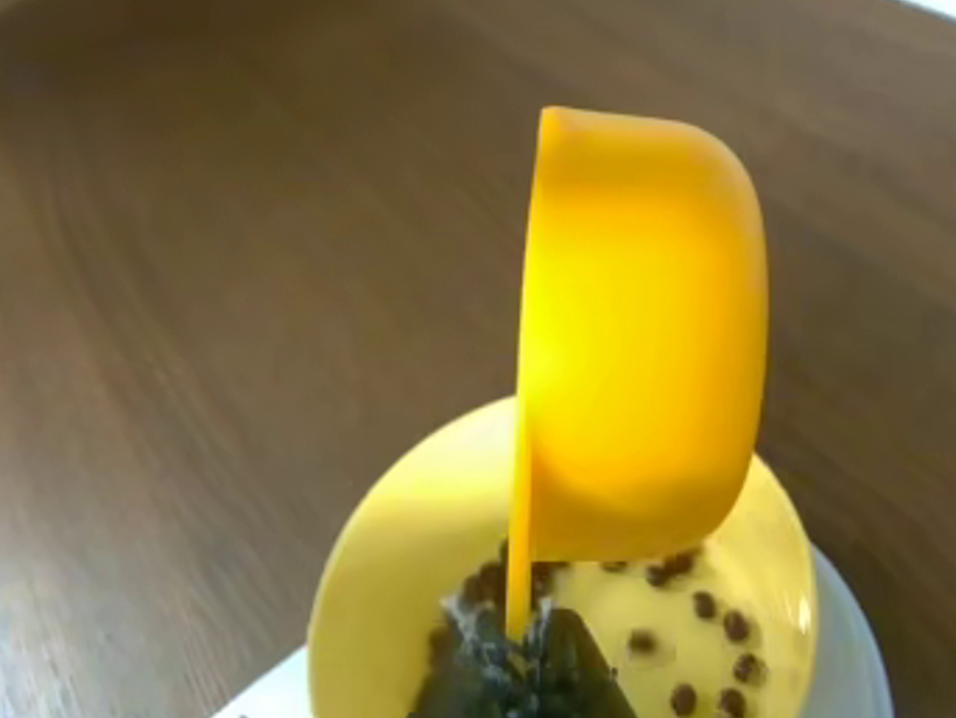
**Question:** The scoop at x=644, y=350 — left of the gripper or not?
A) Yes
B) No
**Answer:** B

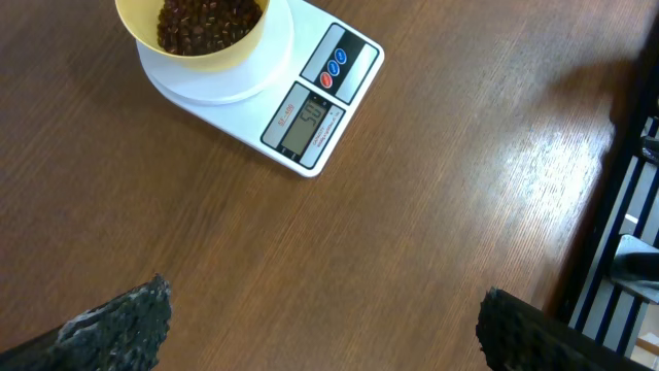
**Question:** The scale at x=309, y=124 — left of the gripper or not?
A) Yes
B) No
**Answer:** A

